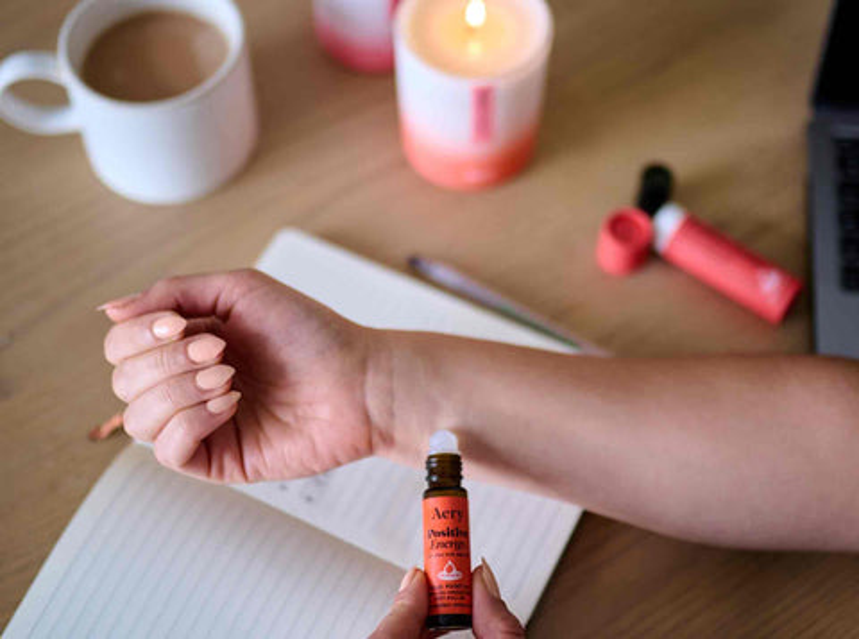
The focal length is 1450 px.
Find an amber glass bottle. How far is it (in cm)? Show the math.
Pixel: (446, 536)
Edges: (442, 432), (450, 629)
Apparent span = sqrt((450 - 442)^2 + (629 - 432)^2) = 197 px
Real span ≈ 7.8 cm
Distance = focal length * real span / apparent span = 1450 * 7.8 / 197 = 57.4 cm
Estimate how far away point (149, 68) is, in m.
0.734
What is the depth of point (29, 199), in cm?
75.9
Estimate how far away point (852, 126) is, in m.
0.762
